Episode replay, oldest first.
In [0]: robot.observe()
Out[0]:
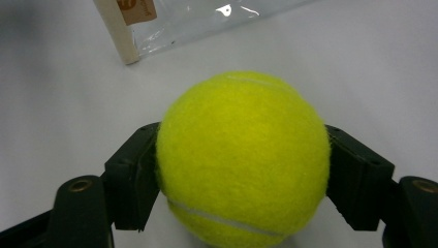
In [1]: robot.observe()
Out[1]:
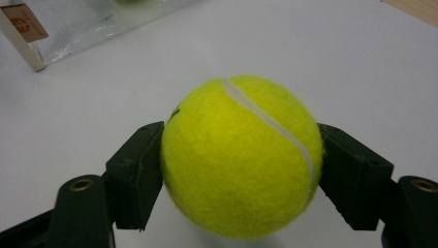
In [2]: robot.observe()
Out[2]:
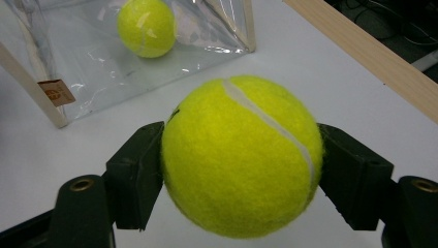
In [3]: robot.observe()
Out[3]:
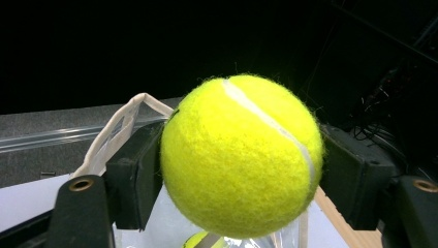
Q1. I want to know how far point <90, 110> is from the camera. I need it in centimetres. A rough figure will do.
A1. 131

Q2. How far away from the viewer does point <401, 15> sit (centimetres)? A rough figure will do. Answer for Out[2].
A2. 139

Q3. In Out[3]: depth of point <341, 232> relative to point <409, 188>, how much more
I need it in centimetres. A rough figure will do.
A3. 33

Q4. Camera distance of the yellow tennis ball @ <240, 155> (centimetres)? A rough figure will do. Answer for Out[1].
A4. 7

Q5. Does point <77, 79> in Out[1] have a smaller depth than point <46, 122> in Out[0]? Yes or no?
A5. no

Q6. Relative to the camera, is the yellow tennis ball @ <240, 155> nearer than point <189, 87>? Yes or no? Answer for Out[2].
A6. yes

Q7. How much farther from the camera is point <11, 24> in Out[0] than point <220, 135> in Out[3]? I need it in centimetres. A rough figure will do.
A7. 10

